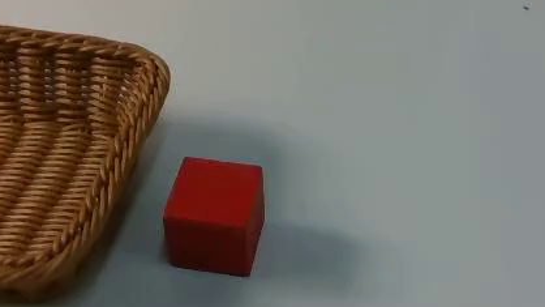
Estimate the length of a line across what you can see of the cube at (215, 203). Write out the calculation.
Physical span ~ 6.7 cm
Endpoints: (206, 270), (222, 160)
Span in pixels = sqrt((222 - 206)**2 + (270 - 160)**2) = 111 px
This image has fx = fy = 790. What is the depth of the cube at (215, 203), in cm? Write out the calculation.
Depth = focal length * physical span / span in pixels = 790 * 6.7 / 111 = 47.7 cm
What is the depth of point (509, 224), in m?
0.51
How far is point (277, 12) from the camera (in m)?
0.67
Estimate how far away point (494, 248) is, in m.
0.49
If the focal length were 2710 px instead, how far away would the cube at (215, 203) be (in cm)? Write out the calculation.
Depth = focal length * physical span / span in pixels = 2710 * 6.7 / 111 = 163.6 cm
